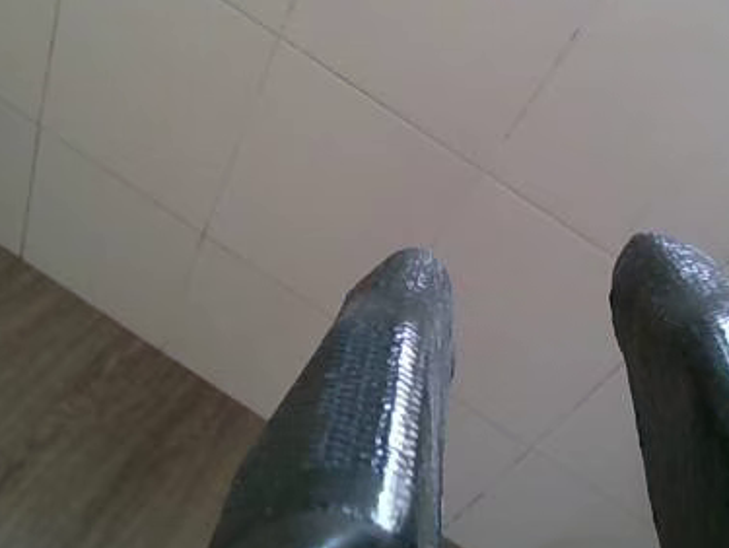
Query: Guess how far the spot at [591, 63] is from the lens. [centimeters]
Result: approximately 53.3 centimeters
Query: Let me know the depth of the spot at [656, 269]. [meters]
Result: approximately 0.084 meters
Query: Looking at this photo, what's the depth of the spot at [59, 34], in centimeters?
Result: approximately 75.3 centimeters
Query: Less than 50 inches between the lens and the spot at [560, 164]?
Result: yep
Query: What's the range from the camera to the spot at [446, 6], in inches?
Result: approximately 21.9 inches
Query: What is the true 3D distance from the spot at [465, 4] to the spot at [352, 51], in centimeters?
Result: approximately 10.7 centimeters
